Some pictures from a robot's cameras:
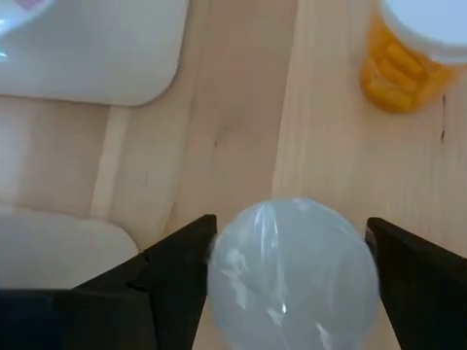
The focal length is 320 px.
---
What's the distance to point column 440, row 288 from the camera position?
6.3 cm
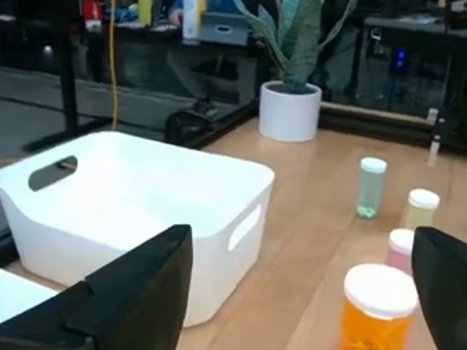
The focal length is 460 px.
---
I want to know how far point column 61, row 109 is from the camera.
361.4 cm
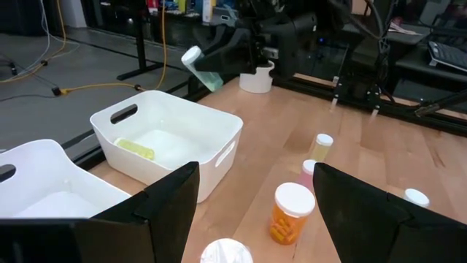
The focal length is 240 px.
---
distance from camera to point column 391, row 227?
6.0 cm
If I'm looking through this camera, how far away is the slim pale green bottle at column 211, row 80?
33.0 cm
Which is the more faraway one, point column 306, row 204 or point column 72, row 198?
Point column 72, row 198
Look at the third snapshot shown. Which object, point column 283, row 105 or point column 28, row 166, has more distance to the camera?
Point column 283, row 105
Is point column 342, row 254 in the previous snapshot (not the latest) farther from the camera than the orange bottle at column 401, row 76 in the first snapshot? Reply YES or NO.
YES
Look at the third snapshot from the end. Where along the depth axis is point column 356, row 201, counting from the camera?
13.7 cm
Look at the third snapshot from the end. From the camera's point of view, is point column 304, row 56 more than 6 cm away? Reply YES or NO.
YES
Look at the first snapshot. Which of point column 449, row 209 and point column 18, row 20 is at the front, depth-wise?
Point column 18, row 20
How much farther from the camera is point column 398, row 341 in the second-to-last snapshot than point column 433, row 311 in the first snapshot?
20.2 cm
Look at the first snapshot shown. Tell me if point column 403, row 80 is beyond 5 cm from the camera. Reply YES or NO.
YES
